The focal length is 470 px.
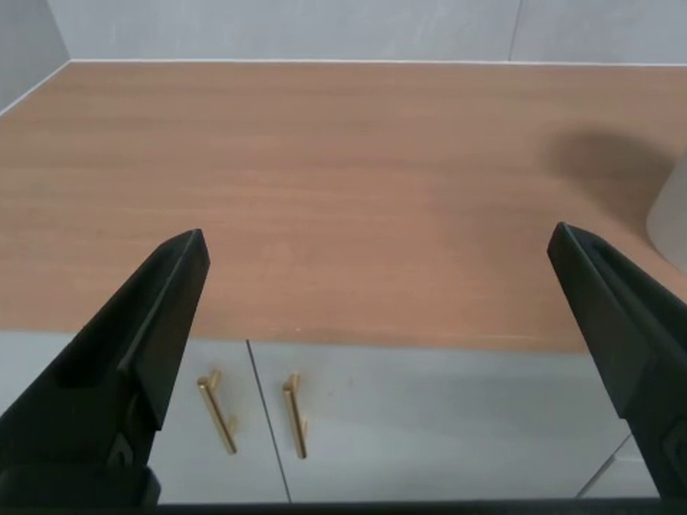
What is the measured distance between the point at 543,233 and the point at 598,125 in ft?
0.89

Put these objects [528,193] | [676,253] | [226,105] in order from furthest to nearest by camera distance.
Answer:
[226,105], [528,193], [676,253]

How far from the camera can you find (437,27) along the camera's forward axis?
2.469 ft

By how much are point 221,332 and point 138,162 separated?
0.990 feet

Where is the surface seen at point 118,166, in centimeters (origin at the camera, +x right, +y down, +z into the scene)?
(-27.2, -11.0, 56.3)

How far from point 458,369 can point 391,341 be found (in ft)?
0.23

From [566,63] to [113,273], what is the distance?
2.512 feet

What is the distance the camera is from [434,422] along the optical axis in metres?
0.48

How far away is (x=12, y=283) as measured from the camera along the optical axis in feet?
1.39

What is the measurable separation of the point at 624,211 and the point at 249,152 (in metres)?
0.43

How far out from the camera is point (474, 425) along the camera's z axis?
1.595ft

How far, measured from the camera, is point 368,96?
69.4cm

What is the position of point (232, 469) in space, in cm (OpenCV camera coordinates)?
(-15.2, 29.3, 63.4)

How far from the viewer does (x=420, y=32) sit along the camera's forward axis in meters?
0.76

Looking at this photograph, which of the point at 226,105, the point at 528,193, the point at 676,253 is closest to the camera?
the point at 676,253

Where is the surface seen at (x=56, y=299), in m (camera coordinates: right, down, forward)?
(-0.254, 0.037, 0.409)

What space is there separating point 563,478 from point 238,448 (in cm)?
42.4

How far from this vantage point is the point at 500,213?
488mm

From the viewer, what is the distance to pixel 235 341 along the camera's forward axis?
0.38 m

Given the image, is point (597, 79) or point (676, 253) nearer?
point (676, 253)

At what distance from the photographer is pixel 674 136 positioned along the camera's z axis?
603 mm

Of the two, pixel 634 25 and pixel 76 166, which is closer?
pixel 76 166

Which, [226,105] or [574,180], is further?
[226,105]
